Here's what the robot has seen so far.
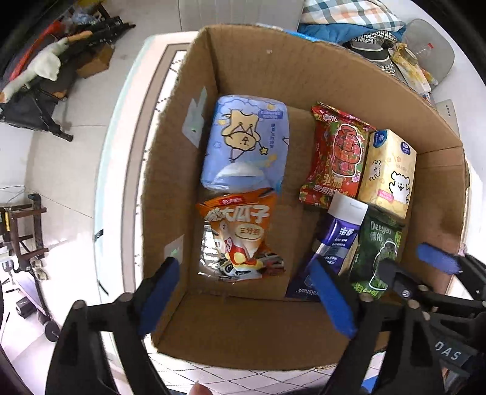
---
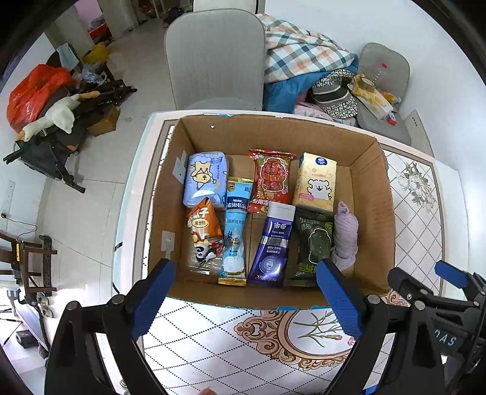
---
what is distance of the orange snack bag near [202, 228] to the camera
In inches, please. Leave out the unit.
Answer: 10.3
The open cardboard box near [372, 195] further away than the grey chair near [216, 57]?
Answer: No.
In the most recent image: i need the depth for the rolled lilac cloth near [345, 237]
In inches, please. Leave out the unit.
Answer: 10.6
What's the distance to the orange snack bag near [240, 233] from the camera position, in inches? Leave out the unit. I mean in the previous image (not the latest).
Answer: 5.9
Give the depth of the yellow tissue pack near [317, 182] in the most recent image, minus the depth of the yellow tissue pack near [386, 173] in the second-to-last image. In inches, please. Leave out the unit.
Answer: 4.9
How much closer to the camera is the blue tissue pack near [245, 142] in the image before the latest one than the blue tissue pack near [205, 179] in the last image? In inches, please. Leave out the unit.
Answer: 5.3
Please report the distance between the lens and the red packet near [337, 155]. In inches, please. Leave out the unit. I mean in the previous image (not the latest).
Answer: 6.7
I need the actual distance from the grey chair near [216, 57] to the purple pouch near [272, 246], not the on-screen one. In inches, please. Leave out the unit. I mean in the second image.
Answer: 27.3
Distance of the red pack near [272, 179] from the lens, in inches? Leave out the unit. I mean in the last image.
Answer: 12.2
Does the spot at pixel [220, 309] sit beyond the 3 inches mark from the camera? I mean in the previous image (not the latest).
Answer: Yes.
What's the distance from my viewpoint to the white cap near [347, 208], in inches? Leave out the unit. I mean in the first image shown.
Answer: 6.7
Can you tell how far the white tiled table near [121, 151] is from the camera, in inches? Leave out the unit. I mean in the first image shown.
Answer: 7.7
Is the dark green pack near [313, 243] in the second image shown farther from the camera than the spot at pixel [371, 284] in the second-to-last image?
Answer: Yes.
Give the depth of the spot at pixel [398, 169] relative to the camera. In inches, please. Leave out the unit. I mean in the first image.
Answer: 6.1
